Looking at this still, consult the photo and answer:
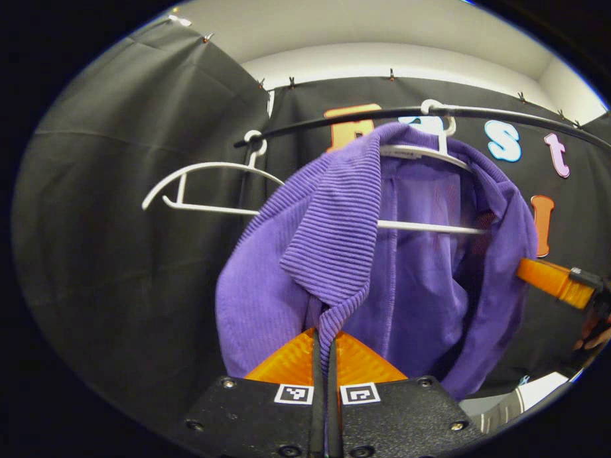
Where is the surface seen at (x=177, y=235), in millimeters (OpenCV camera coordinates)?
(-383, 21, 551)

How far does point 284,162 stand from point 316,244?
96.3 centimetres

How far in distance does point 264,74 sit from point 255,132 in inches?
41.86

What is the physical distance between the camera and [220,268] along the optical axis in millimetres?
724

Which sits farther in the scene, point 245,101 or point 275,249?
point 245,101

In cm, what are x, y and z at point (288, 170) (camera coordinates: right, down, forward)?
(-8.5, -32.1, 99.6)

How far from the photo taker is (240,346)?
4.48 inches

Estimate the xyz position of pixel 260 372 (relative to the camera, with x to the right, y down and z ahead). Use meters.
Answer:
(-0.023, 0.075, 0.075)

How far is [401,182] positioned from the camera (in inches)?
7.95

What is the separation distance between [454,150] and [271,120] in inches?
42.99

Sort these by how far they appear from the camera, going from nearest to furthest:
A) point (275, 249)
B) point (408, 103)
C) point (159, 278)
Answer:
point (275, 249) < point (159, 278) < point (408, 103)

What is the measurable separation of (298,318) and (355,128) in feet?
3.086

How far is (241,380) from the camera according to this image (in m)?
0.062

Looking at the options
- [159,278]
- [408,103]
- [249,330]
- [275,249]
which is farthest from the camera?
[408,103]

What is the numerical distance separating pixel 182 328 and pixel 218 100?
0.943 meters

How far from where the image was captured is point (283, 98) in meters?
1.027

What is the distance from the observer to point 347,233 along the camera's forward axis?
0.390ft

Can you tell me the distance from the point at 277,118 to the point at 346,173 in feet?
3.677

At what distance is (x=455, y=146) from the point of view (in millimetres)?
192

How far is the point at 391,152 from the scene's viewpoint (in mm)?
193

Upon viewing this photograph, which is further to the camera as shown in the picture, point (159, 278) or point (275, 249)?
point (159, 278)

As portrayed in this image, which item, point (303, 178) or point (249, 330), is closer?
point (249, 330)

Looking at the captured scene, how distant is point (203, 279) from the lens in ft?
2.100
